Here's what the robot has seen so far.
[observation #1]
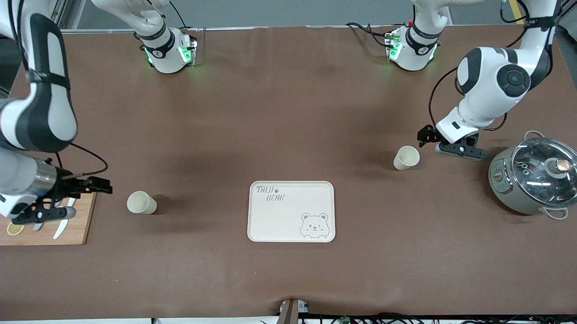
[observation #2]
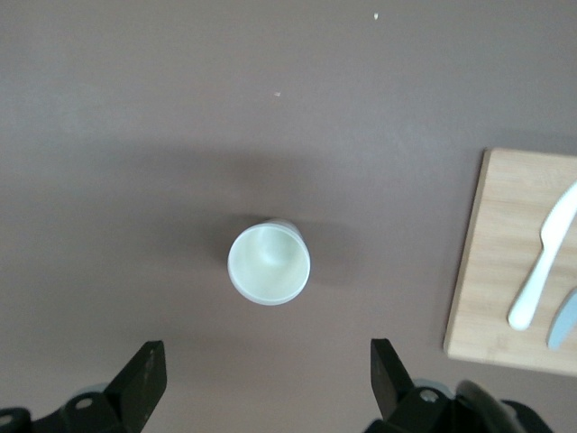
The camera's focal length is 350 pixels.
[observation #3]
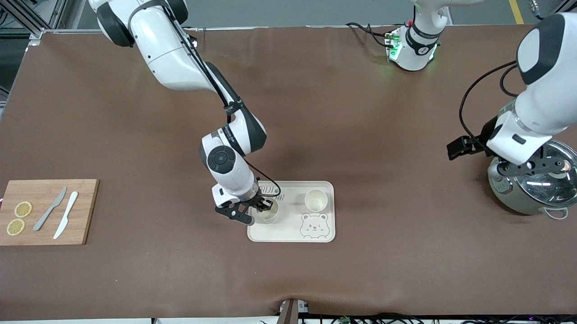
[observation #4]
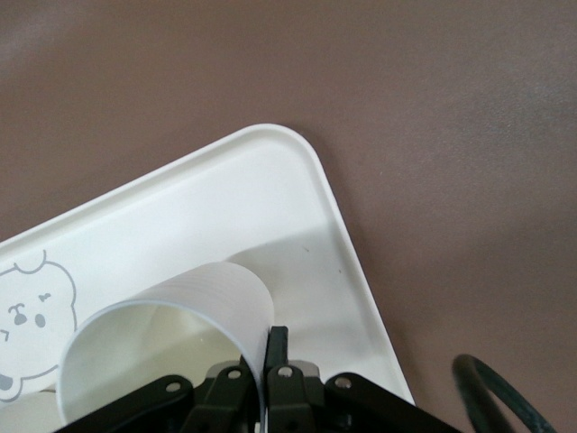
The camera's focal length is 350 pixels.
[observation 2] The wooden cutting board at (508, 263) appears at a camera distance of 37.2 cm.
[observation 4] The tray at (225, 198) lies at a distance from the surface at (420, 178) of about 11.3 cm.
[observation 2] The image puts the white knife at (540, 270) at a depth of 36.8 cm.
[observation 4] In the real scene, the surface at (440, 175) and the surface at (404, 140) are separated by 2.8 cm, point to point.
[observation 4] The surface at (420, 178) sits 19.2 cm from the camera.
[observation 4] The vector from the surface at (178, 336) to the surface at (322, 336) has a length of 8.1 cm.
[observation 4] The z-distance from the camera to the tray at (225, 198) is 21.2 cm.
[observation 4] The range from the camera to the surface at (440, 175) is 18.9 cm.
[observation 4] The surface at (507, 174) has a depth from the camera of 18.3 cm.
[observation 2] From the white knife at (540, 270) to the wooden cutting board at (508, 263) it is 3.2 cm.
